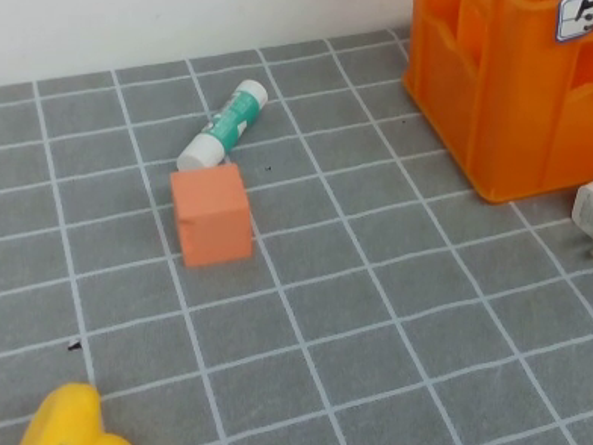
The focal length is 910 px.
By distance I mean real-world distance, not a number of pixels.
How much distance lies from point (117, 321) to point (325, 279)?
108mm

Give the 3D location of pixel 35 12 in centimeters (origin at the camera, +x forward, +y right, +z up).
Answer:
(58.6, -16.2, 13.1)

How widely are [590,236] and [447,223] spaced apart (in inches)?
3.25

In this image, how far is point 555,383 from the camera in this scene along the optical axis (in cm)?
43.6

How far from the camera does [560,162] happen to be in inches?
20.74

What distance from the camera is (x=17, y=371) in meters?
0.441

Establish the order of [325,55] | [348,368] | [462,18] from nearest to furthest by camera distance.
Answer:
[348,368], [462,18], [325,55]

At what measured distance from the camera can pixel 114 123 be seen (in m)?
0.581

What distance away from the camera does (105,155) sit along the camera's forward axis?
21.95 inches

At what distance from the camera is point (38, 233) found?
20.01 inches

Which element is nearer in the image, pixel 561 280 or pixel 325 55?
pixel 561 280

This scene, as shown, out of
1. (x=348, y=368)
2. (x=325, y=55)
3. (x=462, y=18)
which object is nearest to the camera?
(x=348, y=368)

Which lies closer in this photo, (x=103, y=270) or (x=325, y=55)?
(x=103, y=270)

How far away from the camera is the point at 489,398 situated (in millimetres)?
430

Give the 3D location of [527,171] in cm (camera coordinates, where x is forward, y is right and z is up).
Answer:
(52.3, 13.4, 2.9)

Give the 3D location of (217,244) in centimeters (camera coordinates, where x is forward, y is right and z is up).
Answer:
(48.4, -4.2, -1.1)

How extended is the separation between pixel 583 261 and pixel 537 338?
0.218 feet

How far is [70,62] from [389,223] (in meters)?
0.248

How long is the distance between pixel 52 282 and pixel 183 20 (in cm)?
22.1

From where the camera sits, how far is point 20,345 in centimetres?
45.2

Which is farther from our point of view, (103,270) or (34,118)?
(34,118)

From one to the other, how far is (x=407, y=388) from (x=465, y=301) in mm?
65

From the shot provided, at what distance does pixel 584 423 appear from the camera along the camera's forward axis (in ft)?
1.379
